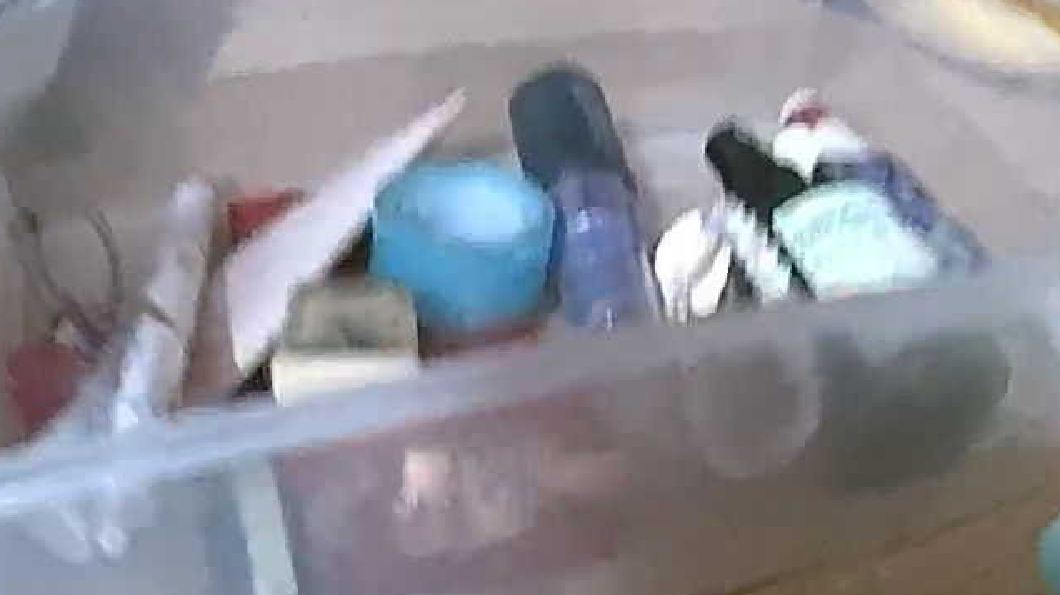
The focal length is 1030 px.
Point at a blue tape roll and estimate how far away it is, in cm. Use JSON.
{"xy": [462, 229], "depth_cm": 22.4}
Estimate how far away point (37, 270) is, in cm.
23.8
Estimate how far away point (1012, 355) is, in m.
0.155
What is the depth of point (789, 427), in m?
0.147
